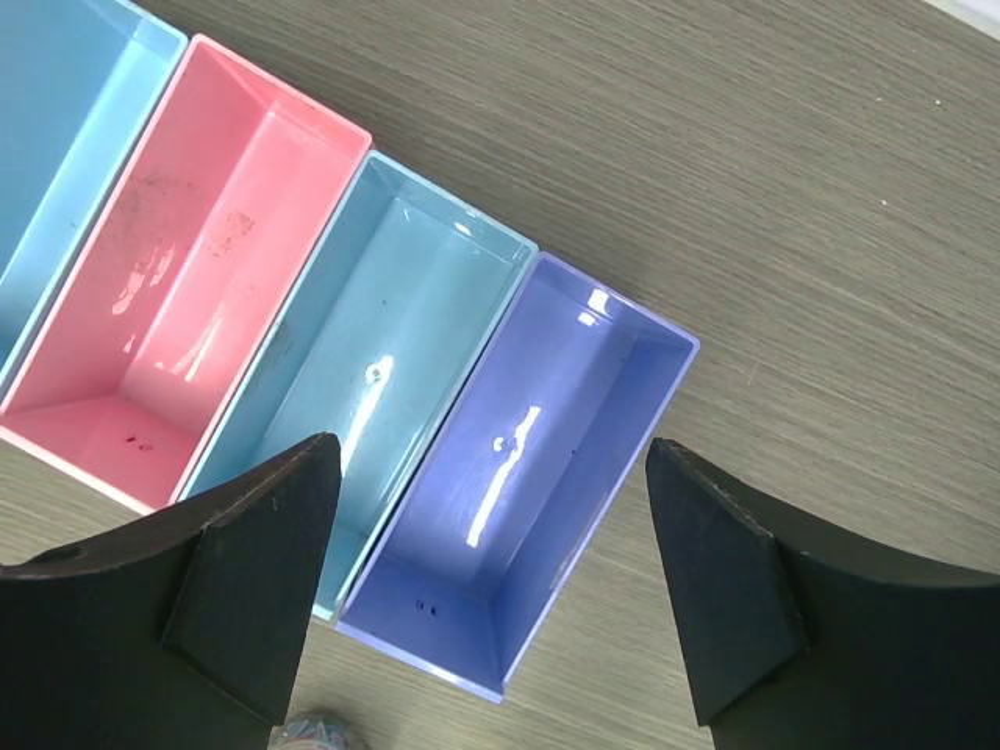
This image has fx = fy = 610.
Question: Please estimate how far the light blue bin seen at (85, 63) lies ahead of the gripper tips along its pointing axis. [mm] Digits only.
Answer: 197

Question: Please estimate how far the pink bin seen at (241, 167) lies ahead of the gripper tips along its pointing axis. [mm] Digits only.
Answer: 180

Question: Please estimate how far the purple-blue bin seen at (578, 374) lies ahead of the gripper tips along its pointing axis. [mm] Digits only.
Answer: 116

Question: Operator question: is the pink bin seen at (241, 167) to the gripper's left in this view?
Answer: yes

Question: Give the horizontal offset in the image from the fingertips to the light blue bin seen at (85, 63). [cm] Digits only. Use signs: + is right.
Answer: -18.4

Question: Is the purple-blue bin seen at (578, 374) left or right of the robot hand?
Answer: right

